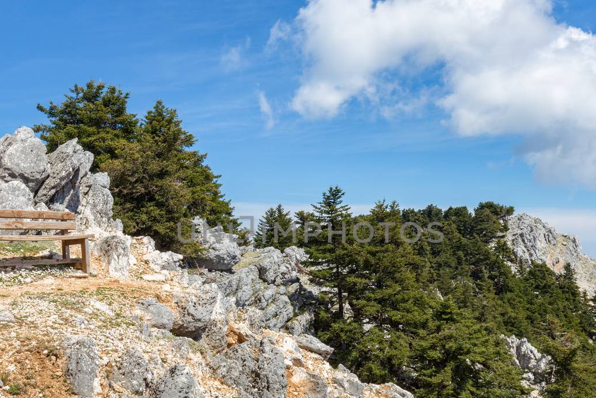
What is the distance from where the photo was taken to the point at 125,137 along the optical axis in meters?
36.9

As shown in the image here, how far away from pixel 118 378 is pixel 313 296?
2480 centimetres

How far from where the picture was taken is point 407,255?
34139 millimetres

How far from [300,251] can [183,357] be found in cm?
3163

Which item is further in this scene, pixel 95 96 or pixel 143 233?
pixel 95 96

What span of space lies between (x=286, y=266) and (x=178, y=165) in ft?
36.3

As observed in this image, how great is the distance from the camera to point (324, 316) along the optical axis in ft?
103

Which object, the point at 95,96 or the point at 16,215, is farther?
the point at 95,96

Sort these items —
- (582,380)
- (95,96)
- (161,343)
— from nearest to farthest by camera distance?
(161,343)
(582,380)
(95,96)

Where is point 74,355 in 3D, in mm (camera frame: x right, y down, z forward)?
(-4984, 3521, 9826)

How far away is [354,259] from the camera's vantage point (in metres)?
30.8

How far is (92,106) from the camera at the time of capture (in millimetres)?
36676

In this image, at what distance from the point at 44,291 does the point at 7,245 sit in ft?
23.8

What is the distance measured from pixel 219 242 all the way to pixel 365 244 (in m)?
10.8

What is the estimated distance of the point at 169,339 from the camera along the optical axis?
42.4 feet

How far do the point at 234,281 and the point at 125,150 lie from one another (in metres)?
11.1

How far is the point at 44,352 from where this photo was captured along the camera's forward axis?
1003 cm

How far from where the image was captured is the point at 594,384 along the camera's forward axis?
3504cm

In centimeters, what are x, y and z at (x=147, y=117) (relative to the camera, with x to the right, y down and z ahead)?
(-1351, -717, 4111)

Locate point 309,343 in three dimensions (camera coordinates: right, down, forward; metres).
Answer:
(0.56, 7.09, 21.23)

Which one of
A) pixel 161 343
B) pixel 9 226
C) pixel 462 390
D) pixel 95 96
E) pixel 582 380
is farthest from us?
pixel 95 96

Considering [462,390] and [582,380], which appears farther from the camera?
[582,380]

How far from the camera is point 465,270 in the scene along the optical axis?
7402 centimetres
